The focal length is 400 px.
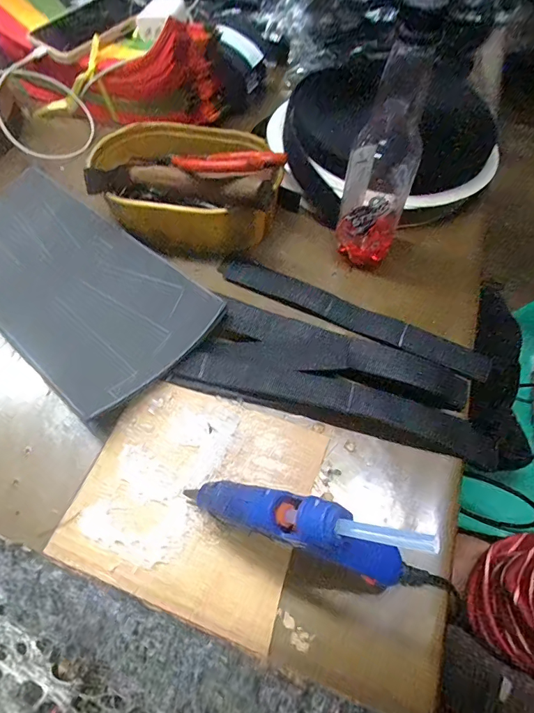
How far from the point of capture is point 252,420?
316 mm

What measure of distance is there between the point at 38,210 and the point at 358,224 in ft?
1.096

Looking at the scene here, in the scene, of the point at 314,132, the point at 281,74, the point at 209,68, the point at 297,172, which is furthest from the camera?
the point at 314,132

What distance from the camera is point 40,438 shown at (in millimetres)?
307

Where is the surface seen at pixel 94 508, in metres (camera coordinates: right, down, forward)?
(-0.122, 0.107, 0.280)

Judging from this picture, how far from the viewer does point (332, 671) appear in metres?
0.237

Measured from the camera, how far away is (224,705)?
22.1 cm

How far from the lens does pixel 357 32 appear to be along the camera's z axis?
0.492m

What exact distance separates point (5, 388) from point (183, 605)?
0.221 m

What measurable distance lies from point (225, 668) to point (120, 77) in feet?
1.919

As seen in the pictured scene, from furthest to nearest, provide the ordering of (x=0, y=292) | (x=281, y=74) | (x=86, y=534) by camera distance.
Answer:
(x=281, y=74)
(x=0, y=292)
(x=86, y=534)

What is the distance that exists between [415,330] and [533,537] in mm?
234

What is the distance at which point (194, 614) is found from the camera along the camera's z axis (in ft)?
0.820

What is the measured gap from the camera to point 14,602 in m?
0.242

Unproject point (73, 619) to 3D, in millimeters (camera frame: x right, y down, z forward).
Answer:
(-116, 158, 239)

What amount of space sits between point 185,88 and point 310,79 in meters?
0.222

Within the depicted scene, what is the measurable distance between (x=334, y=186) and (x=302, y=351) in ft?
0.639

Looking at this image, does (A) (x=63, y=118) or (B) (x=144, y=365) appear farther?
(A) (x=63, y=118)

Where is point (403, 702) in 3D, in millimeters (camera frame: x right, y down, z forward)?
(79, 199, 230)

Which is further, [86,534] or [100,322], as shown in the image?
[100,322]

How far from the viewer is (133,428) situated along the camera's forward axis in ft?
1.013

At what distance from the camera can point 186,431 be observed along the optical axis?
30.8 centimetres

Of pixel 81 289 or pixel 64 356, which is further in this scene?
pixel 81 289
